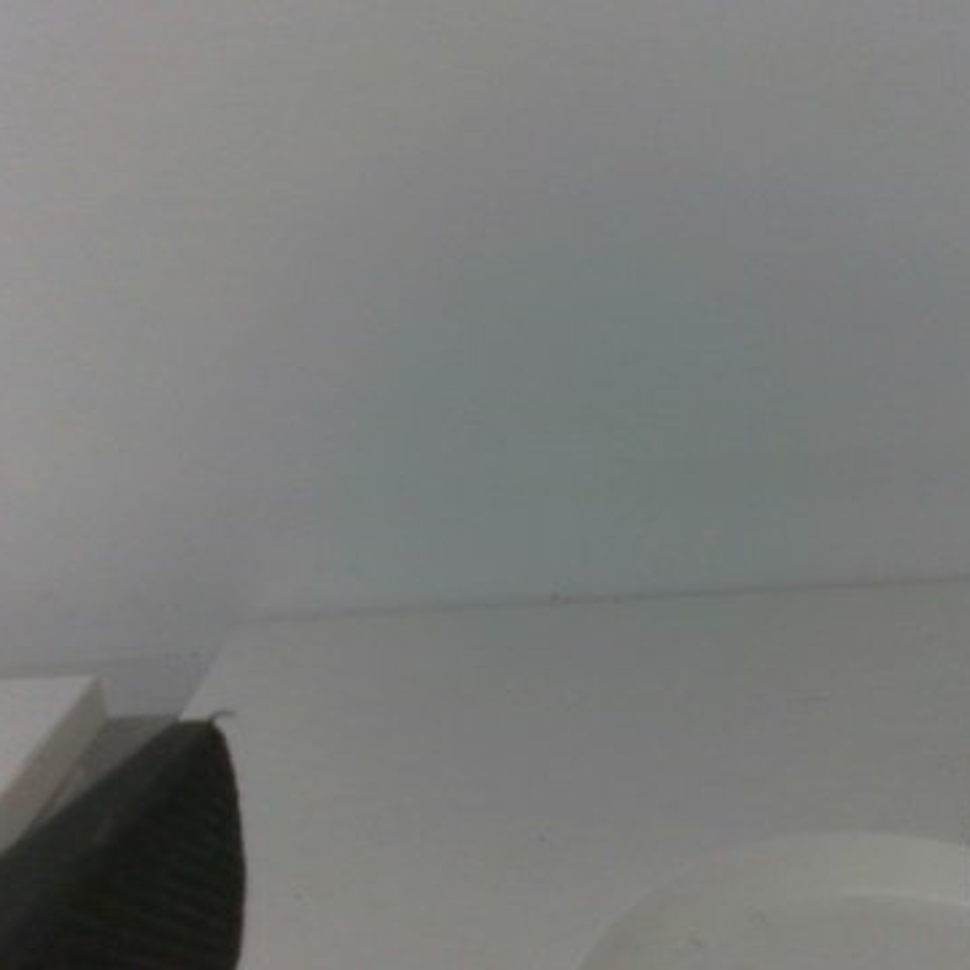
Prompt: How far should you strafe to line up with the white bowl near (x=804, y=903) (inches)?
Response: Something like 2.9in right.

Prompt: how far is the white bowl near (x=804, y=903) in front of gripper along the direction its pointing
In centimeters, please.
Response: It's 22.3cm.

